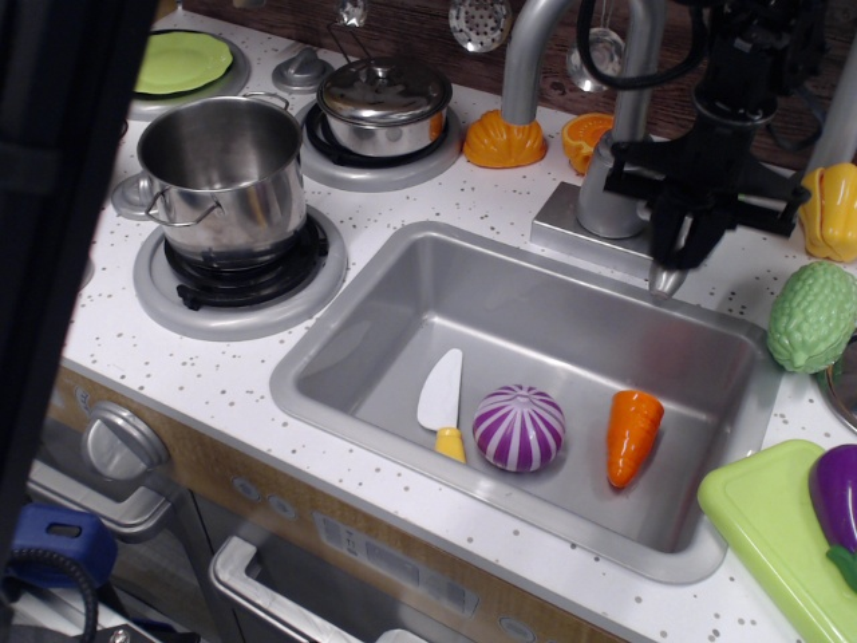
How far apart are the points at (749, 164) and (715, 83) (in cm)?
6.3
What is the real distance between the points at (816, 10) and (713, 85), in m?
0.057
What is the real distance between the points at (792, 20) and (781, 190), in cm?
8.4
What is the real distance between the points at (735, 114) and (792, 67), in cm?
3.3
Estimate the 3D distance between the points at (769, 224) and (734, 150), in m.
0.056
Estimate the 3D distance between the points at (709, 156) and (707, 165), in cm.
0.6
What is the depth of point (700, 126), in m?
0.398
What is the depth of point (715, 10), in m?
0.365
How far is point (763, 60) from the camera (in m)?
0.359
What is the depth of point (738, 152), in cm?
40.2
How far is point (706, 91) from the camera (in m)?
0.390
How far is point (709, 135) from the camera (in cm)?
40.0
